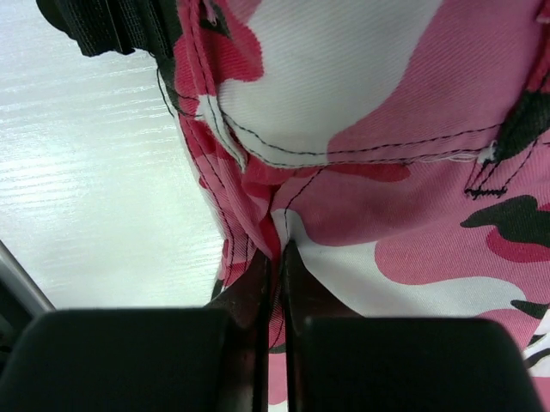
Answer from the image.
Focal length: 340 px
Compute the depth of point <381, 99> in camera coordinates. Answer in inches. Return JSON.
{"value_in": 3.9}
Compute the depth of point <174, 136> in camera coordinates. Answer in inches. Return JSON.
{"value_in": 4.9}
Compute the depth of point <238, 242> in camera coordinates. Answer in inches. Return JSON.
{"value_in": 5.7}
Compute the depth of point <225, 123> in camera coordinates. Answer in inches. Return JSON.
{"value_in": 4.2}
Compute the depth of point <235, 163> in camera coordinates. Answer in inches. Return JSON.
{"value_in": 4.6}
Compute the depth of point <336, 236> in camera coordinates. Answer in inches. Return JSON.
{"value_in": 5.4}
